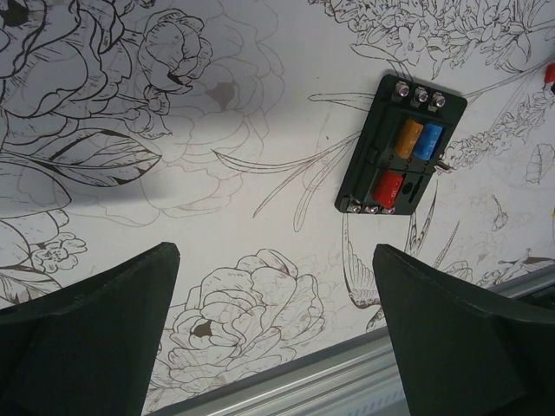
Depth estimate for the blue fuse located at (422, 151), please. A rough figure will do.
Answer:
Roughly 186 millimetres
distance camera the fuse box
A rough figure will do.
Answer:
Roughly 182 millimetres
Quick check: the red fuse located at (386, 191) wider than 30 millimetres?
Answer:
No
